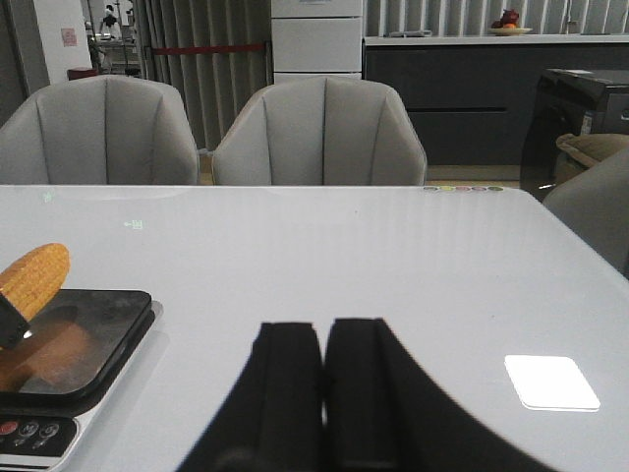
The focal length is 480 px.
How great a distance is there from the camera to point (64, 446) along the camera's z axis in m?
0.308

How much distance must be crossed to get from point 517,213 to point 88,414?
0.640 metres

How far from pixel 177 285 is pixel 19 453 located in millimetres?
260

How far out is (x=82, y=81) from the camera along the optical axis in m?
1.202

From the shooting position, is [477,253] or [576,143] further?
[576,143]

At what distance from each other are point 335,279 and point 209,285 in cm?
14.4

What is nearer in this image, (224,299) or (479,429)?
(479,429)

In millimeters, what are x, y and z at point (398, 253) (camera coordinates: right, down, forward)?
(112, 37, 624)

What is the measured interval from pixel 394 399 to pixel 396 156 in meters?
1.018

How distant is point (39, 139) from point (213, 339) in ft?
3.110

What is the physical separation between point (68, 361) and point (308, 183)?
0.865 m

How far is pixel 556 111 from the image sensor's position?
1922mm

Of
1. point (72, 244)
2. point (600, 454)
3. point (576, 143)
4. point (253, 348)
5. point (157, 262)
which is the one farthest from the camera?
point (576, 143)

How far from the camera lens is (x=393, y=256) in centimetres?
61.5

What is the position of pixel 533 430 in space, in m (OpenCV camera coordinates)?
(0.159, 0.148, 0.351)

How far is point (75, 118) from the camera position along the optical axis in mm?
1183

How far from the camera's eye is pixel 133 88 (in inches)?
46.35

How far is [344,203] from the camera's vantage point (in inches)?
31.74

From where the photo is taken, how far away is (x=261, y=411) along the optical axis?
0.077m

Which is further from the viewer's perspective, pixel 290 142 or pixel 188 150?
pixel 290 142

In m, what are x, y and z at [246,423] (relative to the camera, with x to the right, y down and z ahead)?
(-0.010, 0.030, 0.075)

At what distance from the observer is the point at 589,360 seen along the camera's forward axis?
42.2 centimetres

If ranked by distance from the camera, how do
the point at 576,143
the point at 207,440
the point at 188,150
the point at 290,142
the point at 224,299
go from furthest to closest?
the point at 576,143
the point at 290,142
the point at 188,150
the point at 224,299
the point at 207,440
